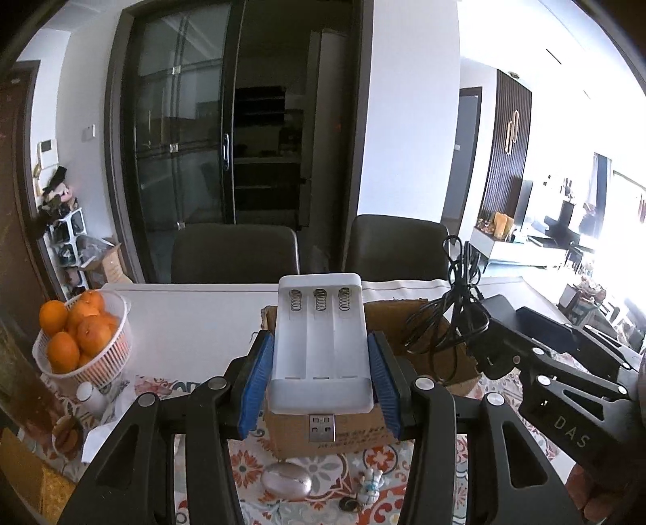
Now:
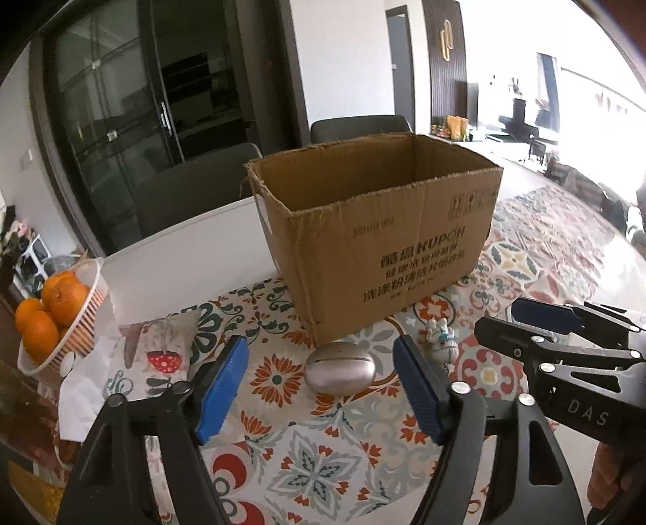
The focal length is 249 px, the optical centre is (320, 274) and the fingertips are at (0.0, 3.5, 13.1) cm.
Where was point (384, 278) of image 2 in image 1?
[337, 441]
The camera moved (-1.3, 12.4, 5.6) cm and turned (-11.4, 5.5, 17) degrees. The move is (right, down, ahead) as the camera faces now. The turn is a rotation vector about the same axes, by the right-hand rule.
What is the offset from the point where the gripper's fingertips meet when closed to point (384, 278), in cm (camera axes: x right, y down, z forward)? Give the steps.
Same point in image 1: (337, 441)
Lens distortion: too large to triangulate
Estimated depth ≈ 21.0 cm
Right of the camera = (x − centre x) × depth ÷ focal length = (384 − 320) × 21.0 ÷ 249 = 5.4 cm
Down from the camera = (y − centre y) × depth ÷ focal length = (278 − 274) × 21.0 ÷ 249 = 0.3 cm
Offset = (right, down, depth) − fingertips = (5.4, 0.3, 21.0) − (0.0, 3.5, 13.1) = (5.4, -3.2, 7.9) cm
Between the fingers? no
